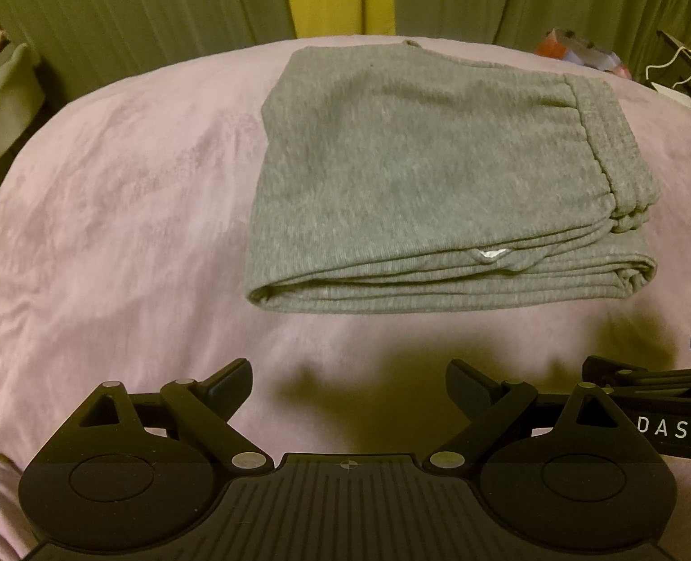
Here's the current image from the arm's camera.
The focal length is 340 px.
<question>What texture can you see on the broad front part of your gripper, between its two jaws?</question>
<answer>It has a row of parallel ridges.</answer>
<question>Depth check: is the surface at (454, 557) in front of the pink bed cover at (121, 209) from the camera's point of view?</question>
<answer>Yes.</answer>
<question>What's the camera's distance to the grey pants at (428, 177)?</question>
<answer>Seen from the camera, the grey pants at (428, 177) lies at a depth of 22.0 centimetres.</answer>
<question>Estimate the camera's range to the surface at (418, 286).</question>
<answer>The depth of the surface at (418, 286) is 22.5 centimetres.</answer>
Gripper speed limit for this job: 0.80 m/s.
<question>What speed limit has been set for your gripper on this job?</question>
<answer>0.80 m/s</answer>
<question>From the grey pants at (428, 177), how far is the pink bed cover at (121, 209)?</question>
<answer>The actual distance between the grey pants at (428, 177) and the pink bed cover at (121, 209) is close to 29.6 centimetres.</answer>
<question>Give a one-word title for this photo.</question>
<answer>Laundry</answer>
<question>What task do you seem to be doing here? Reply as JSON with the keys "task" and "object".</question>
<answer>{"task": "folding", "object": "garment"}</answer>
